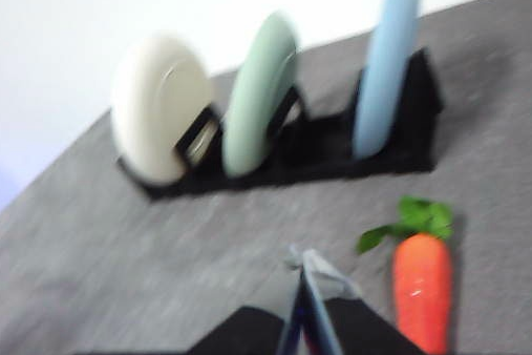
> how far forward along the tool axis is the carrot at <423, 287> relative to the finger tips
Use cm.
16.9 cm
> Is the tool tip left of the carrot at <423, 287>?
yes
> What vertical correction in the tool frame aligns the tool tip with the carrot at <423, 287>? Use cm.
12.7 cm down
